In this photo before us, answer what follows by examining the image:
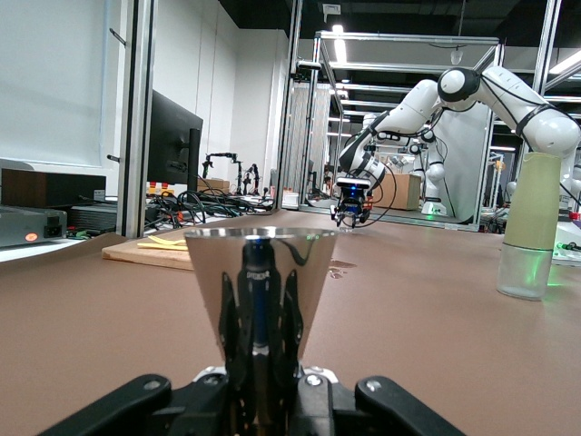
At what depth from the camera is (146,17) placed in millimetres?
655

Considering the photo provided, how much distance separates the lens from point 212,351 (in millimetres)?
302

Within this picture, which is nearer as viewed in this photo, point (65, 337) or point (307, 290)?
point (307, 290)

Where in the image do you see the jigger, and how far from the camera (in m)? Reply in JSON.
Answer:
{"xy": [260, 272], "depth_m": 0.093}

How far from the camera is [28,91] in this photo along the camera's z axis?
8.163 ft

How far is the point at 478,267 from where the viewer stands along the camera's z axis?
0.797m

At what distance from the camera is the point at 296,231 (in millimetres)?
109

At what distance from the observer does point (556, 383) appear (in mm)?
303

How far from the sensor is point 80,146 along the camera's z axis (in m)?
2.926

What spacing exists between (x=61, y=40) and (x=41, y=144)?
0.853 meters

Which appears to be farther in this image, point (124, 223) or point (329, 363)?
point (124, 223)

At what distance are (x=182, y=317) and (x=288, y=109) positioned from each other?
64.45 inches

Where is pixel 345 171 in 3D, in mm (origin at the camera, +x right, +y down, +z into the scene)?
(186, -183, 1273)

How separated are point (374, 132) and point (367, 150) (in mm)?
69

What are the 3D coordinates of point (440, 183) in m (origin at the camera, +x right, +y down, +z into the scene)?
(1.215, -0.322, 2.899)

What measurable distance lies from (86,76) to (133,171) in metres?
2.920

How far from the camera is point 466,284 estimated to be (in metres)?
0.628

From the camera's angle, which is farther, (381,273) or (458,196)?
(458,196)
